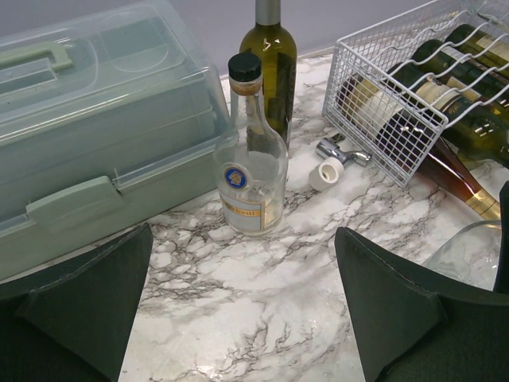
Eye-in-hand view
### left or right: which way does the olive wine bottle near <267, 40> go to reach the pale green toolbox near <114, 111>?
Left

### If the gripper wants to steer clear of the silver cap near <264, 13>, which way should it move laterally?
Left

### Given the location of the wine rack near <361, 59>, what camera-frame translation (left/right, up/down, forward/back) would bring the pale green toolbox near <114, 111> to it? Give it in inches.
11.5 inches right, then 4.1 inches up, then 4.6 inches forward

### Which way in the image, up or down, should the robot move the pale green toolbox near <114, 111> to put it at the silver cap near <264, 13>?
Up

